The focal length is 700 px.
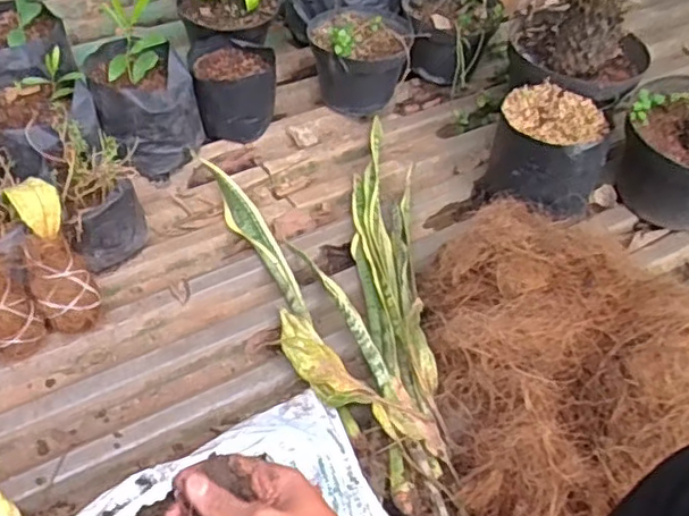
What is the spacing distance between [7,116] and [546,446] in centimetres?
81.0

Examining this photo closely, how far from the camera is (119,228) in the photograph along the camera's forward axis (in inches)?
35.73

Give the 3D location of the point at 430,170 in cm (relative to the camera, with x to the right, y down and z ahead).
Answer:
(14.0, -14.2, 113.7)

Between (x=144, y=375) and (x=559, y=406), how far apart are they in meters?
0.49

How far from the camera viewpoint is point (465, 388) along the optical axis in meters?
0.79

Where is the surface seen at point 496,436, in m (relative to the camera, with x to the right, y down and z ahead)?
(0.161, 0.190, 0.744)

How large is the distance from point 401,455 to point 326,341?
0.624ft

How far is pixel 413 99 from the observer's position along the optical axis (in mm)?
1238

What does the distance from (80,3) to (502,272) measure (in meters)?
0.99

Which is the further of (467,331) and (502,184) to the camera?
(502,184)

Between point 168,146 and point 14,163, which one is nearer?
point 14,163

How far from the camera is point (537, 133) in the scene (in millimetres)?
984

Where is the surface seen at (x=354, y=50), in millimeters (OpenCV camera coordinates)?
(16, -330, 1109)

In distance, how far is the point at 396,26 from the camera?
3.779 ft

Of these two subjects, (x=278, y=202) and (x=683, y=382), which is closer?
(x=683, y=382)

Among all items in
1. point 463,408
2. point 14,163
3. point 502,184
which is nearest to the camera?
point 463,408

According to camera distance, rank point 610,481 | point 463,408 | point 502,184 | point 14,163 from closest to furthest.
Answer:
point 610,481, point 463,408, point 14,163, point 502,184

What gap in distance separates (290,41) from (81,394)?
2.499ft

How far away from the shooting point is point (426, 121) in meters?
1.20

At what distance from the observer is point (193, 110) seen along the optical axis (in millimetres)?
1032

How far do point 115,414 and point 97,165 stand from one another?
32.7 centimetres

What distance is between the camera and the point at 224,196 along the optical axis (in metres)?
1.03

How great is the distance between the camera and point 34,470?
2.514 feet
